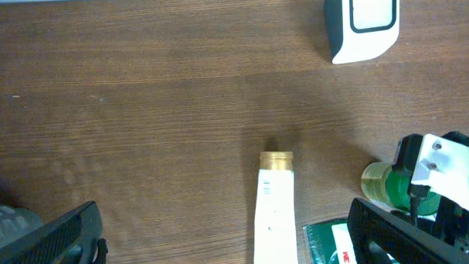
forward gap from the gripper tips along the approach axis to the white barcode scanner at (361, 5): 326 mm
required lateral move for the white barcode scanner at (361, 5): right
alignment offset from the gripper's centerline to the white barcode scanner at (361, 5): right: 194 mm and up: 69 mm
